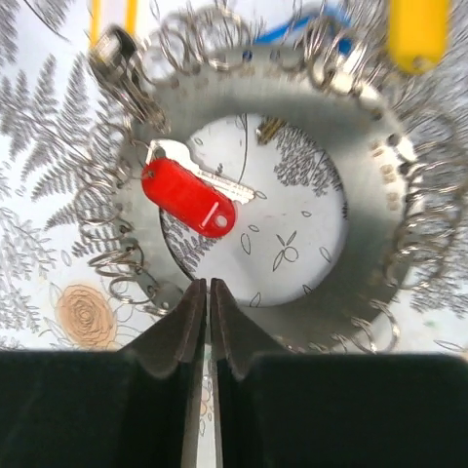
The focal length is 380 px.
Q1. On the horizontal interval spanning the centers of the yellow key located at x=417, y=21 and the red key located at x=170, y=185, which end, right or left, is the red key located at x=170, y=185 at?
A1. Left.

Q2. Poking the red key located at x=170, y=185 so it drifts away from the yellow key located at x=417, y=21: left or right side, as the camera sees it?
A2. Right.

